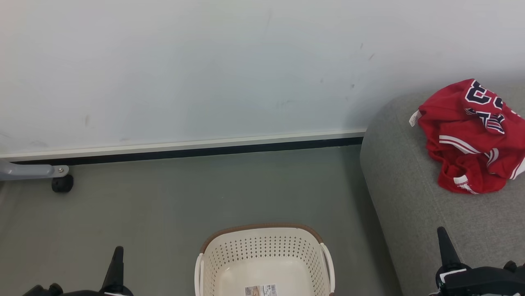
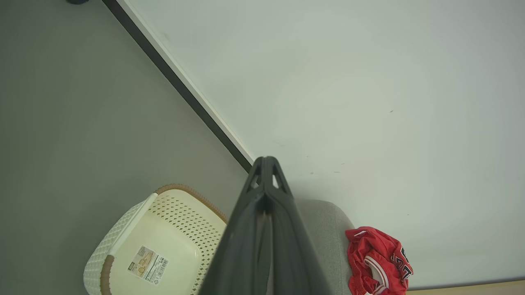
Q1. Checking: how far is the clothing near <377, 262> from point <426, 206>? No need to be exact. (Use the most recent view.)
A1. 48 centimeters

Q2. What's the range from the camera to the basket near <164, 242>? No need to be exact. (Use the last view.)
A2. 49 centimeters

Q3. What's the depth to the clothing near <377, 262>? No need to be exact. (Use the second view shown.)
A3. 55 centimeters

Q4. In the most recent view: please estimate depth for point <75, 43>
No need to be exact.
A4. 43 centimeters

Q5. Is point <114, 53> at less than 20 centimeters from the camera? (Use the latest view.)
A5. nope

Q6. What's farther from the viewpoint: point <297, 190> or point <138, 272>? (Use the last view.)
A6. point <297, 190>

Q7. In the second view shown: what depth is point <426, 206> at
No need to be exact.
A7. 83 centimeters

